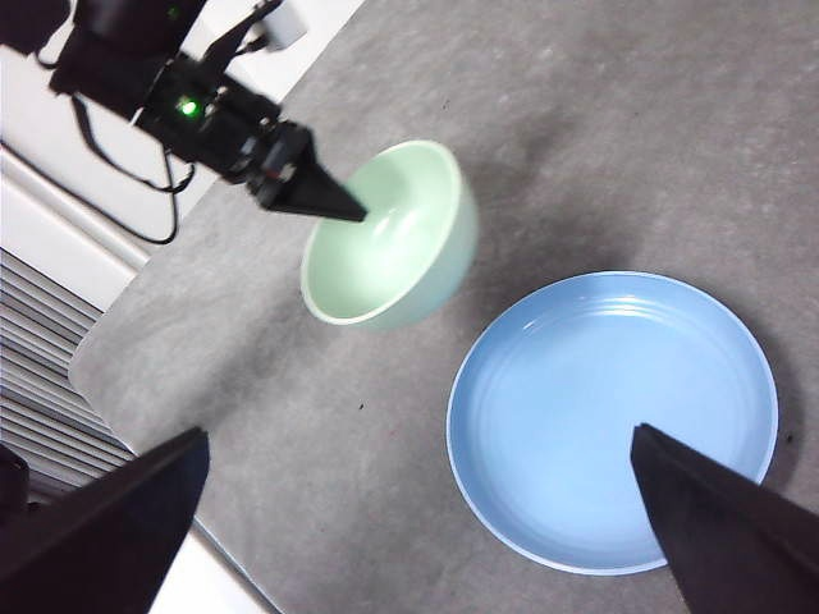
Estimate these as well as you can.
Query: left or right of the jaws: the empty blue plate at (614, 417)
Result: Right
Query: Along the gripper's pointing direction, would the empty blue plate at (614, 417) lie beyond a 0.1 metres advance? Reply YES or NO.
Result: YES
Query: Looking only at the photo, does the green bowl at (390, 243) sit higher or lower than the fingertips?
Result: Higher
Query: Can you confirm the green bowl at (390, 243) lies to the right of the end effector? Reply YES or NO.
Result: NO
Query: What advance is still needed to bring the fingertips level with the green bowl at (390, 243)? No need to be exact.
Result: Approx. 13 inches
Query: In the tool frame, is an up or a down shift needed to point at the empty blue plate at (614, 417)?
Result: Down
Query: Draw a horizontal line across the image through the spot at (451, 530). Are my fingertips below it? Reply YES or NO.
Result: NO
